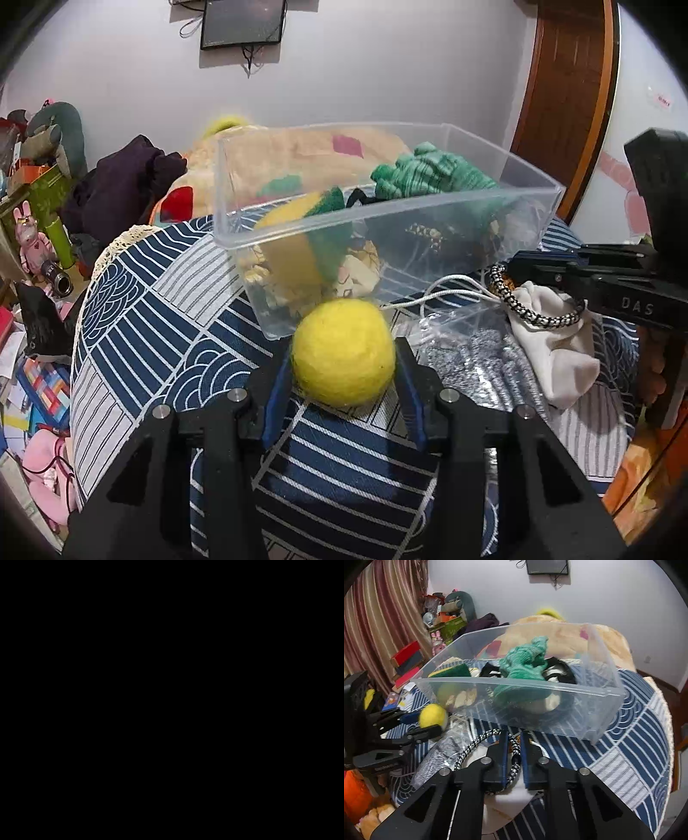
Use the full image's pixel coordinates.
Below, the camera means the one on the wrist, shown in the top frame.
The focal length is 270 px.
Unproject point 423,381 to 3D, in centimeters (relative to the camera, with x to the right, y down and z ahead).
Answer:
(2.8, 3.6, 8.7)

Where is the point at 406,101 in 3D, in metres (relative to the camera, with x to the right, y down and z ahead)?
(0.384, -1.119, 1.366)

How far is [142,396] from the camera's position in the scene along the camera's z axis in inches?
4.23

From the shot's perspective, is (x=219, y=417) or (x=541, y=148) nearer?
(x=219, y=417)

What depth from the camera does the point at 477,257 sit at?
0.567 feet

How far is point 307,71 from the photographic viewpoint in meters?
1.08

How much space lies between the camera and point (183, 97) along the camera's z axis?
91.6 centimetres

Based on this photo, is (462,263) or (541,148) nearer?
(462,263)

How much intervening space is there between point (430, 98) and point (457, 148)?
1.59 m

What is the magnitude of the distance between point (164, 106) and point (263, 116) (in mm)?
562

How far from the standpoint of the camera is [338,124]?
218 millimetres

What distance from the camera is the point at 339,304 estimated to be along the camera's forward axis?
0.12 m

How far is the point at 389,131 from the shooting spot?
0.24 metres

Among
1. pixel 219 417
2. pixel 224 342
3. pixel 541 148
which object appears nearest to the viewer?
pixel 219 417

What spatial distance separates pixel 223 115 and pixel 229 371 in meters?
1.44

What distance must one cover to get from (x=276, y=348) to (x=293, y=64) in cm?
148.8

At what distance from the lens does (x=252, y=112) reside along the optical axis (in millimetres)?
1138
